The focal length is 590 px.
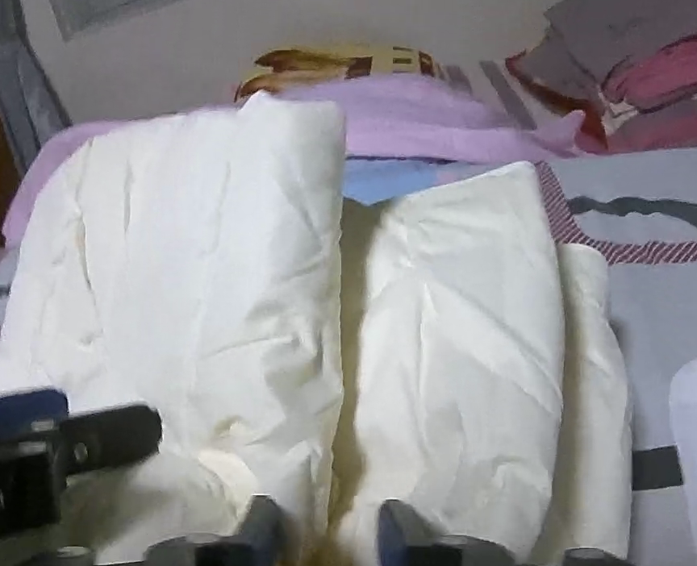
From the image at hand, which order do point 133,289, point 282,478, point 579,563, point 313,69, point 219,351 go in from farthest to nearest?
point 313,69, point 133,289, point 219,351, point 282,478, point 579,563

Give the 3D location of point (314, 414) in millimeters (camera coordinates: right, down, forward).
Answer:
(-9, 33, 149)

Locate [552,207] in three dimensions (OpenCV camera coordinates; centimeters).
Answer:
(15.1, -5.9, 43.1)

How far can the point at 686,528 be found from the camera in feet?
0.706

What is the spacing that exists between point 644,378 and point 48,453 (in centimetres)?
27.7

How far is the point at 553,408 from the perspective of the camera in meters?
0.144

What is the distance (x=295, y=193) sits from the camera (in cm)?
17.0

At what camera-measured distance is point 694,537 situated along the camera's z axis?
0.690ft

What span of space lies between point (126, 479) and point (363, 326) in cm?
7.9

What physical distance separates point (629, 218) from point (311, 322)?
328 millimetres

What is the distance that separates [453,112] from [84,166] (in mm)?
566

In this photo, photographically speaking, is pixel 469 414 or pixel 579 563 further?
pixel 469 414

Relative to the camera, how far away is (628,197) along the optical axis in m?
0.425

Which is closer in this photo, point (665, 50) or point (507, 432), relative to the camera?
point (507, 432)

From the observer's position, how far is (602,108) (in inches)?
44.07

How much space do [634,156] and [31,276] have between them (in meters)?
0.463

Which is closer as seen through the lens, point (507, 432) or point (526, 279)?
point (507, 432)

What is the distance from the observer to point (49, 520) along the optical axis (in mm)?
118

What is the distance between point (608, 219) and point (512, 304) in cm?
28.4

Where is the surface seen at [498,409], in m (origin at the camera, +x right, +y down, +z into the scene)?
(0.038, 0.031, 0.145)

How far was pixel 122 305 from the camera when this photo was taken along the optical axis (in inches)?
8.13

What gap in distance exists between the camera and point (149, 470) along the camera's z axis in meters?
0.151

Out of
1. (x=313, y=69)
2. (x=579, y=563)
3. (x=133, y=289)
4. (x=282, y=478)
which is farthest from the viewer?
(x=313, y=69)
